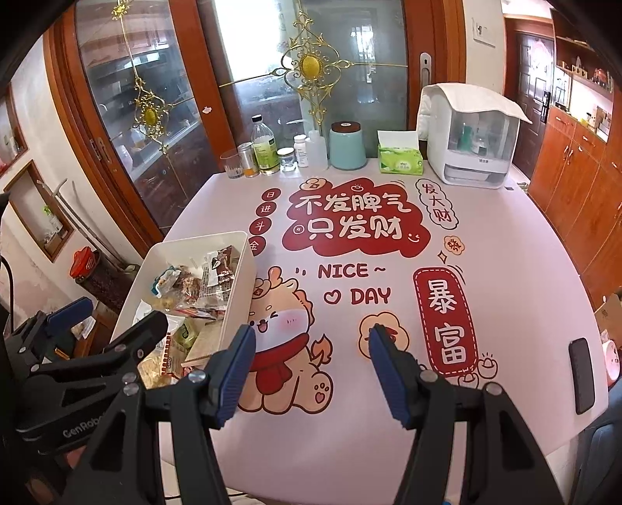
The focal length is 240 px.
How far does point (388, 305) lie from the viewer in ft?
1.248

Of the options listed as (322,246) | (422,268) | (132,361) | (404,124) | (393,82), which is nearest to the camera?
(132,361)

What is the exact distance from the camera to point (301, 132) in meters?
0.697

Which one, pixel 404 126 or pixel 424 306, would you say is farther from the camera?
pixel 404 126

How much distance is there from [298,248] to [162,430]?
44.5 centimetres

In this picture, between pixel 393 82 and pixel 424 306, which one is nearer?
pixel 424 306

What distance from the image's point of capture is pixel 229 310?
1.030ft

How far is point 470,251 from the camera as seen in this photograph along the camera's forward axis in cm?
42.3

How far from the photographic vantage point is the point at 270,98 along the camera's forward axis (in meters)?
0.607

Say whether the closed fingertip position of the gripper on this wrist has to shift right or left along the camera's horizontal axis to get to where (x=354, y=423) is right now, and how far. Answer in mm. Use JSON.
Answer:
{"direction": "right", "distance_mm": 57}

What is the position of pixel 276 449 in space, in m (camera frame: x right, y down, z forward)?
(-0.049, 0.251, 0.256)

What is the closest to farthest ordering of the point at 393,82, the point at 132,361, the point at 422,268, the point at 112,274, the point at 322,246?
the point at 132,361 < the point at 422,268 < the point at 322,246 < the point at 393,82 < the point at 112,274

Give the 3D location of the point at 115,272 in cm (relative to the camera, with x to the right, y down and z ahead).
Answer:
(-121.5, 3.2, 110.4)

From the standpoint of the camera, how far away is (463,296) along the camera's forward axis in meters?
0.364

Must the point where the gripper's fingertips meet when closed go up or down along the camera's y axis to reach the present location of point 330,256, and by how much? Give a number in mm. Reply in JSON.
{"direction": "up", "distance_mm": 58}

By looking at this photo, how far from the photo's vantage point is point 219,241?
42.9 centimetres

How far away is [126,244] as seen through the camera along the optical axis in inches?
44.48

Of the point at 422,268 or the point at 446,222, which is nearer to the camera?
the point at 422,268

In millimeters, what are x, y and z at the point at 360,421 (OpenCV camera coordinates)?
(66, 210, 270)

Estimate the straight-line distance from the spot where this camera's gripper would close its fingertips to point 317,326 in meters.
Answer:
0.252

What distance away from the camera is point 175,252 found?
45.5cm

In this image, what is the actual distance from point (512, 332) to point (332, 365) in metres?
0.326

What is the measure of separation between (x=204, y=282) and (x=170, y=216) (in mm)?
890

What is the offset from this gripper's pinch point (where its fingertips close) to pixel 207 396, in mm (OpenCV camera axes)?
(-39, 11, -58)

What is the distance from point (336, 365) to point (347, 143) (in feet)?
1.867

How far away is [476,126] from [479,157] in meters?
0.087

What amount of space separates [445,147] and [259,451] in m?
0.747
